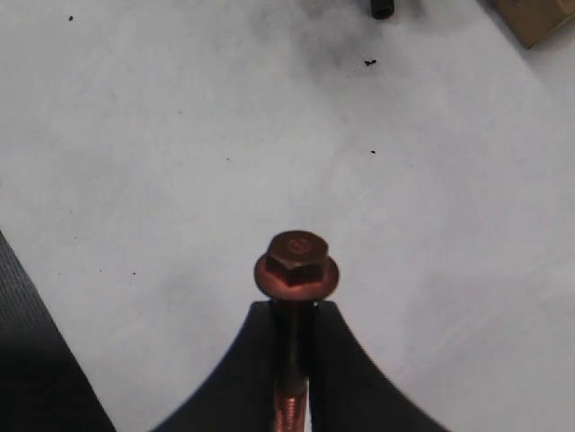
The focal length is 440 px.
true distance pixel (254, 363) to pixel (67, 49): 34.9 cm
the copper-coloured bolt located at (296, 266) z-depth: 9.2 cm
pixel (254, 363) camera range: 8.5 cm
